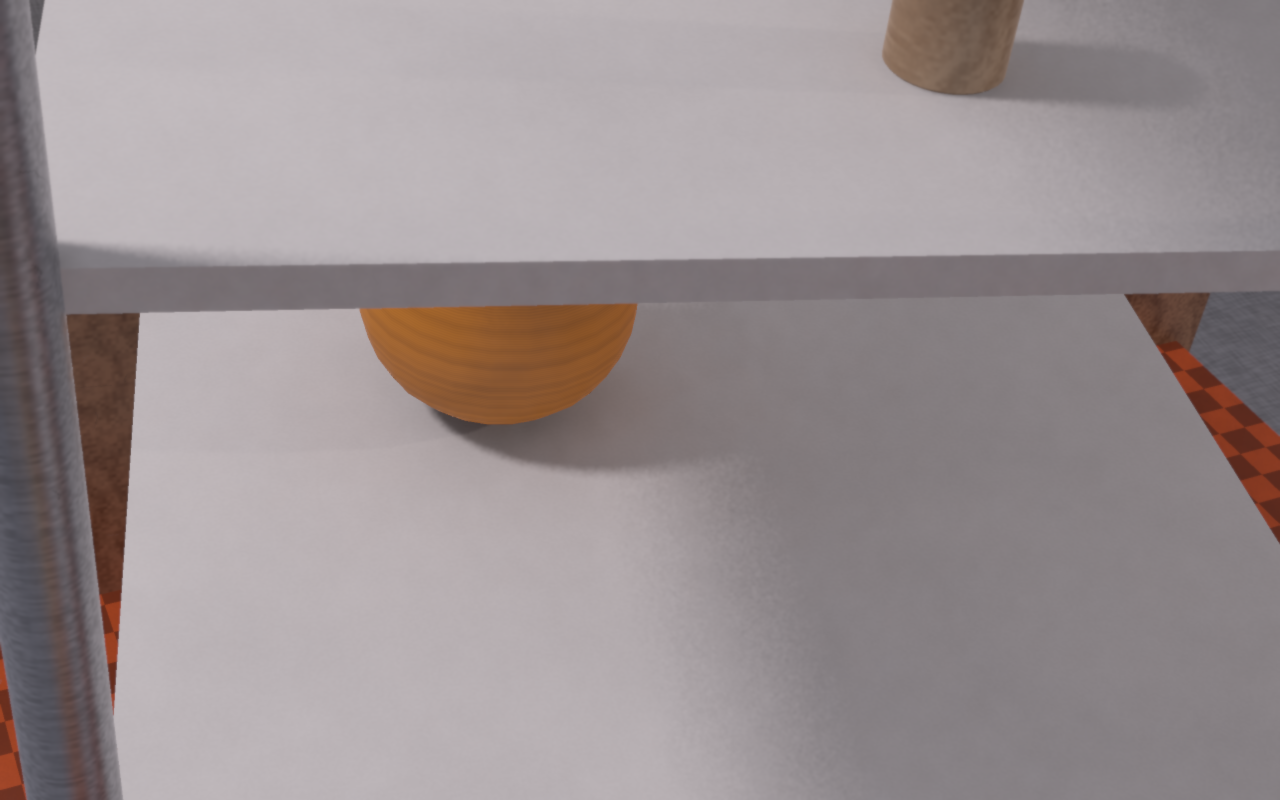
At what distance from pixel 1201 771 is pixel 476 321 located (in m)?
0.17

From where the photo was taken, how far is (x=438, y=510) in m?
0.39

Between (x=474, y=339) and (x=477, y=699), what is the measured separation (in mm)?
74

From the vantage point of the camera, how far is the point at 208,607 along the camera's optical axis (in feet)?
1.17

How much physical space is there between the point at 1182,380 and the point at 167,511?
0.65 metres

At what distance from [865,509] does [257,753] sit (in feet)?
0.46

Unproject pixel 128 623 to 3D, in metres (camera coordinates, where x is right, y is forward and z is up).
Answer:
(-0.098, 0.352, -0.043)

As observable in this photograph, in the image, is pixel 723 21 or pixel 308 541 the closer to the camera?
pixel 723 21

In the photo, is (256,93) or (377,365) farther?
(377,365)

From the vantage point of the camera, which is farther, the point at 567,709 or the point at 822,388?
the point at 822,388

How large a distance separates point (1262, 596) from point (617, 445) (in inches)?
5.56

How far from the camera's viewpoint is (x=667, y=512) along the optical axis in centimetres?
39.2

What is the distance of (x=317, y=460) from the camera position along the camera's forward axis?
39.3 centimetres

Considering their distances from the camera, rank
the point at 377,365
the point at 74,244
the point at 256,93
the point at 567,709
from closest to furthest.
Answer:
the point at 74,244 → the point at 256,93 → the point at 567,709 → the point at 377,365

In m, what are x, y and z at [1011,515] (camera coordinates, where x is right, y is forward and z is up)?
(0.081, 0.402, -0.025)

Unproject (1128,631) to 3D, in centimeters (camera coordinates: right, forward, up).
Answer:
(10.0, 37.7, -4.7)

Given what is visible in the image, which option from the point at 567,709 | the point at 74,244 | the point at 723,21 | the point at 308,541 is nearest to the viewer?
the point at 74,244

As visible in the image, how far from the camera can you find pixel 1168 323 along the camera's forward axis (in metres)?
0.93

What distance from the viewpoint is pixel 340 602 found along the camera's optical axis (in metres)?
0.36

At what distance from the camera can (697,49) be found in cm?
27.0

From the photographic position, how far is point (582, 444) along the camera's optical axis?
1.333 feet

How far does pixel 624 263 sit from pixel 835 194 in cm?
3.4

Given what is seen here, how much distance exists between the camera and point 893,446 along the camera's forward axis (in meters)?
0.42
